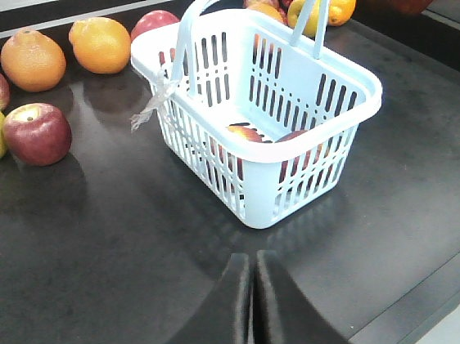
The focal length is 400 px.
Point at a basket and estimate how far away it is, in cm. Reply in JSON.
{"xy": [248, 71], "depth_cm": 59.2}
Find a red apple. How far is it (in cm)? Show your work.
Pixel: (159, 18)
Edge pixels: (131, 30), (171, 14)
Span in pixels = √((171 - 131)² + (30 - 14)²) = 43 px
Physical span ≈ 7.2 cm
Depth = focal length · physical span / span in pixels = 400 · 7.2 / 43 = 67.0 cm
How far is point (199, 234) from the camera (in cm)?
47.3
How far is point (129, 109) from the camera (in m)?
0.64
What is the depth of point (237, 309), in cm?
8.3
